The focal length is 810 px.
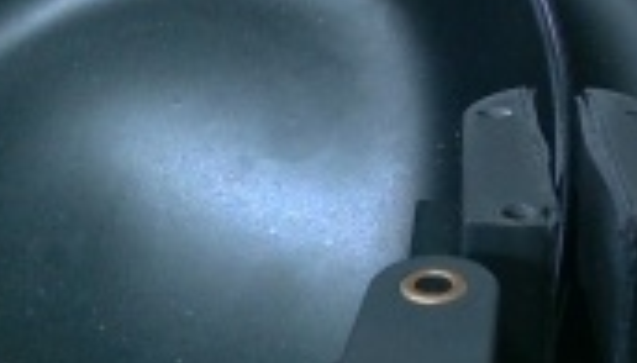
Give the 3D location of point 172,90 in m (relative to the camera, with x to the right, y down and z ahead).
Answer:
(-0.033, -0.021, 0.196)

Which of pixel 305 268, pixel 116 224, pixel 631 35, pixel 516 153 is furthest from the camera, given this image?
pixel 116 224

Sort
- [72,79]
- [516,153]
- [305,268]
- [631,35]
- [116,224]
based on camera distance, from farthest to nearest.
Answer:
[72,79] > [116,224] > [305,268] > [631,35] > [516,153]

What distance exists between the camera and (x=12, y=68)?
0.221 meters

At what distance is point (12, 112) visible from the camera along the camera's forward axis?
216 millimetres

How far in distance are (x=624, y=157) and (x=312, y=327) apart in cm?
7.8

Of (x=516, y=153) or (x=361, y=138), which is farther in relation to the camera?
(x=361, y=138)

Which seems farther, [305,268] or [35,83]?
[35,83]

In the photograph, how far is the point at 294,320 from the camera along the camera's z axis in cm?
15.0

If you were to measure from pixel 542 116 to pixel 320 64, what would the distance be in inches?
3.18

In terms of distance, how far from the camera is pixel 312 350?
142 mm

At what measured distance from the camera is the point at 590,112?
0.092m

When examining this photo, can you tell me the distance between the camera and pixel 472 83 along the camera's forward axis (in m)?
0.143

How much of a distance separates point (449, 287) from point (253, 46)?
128mm

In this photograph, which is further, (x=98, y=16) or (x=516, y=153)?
(x=98, y=16)

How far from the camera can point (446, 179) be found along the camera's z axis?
0.474ft

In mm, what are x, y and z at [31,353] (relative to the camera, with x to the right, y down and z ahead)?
(-56, 34, 181)

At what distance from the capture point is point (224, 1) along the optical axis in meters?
0.200

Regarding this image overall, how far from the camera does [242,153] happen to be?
0.589 ft

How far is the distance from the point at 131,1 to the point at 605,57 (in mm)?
127

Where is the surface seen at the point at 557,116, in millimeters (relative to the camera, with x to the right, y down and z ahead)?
(30, -8, 97)

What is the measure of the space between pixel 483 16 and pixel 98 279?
3.88 inches

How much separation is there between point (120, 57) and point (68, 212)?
0.040m
